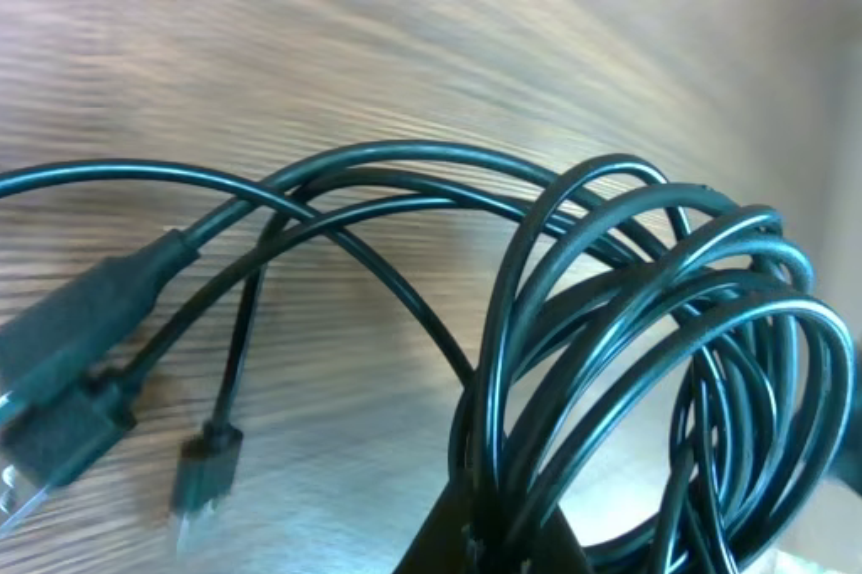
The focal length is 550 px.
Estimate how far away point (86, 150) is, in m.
0.106
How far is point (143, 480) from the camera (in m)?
0.122
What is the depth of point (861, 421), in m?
0.197
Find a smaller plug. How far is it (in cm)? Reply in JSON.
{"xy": [206, 457], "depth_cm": 12.7}
